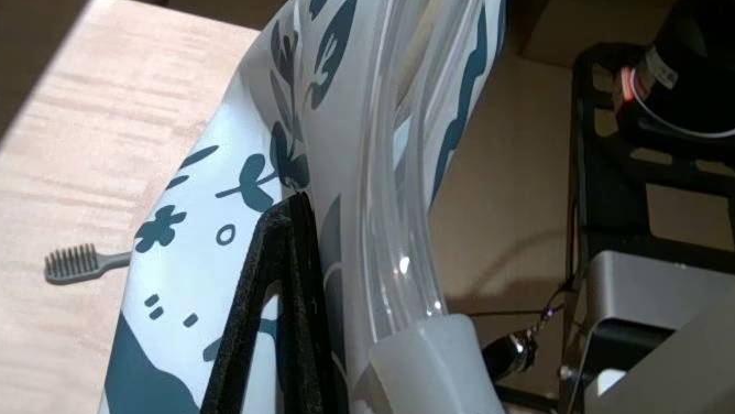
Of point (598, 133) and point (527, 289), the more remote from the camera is point (527, 289).
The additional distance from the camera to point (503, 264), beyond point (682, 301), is 0.9 metres.
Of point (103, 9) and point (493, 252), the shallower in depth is point (103, 9).
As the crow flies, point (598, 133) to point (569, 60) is 1.2 metres.
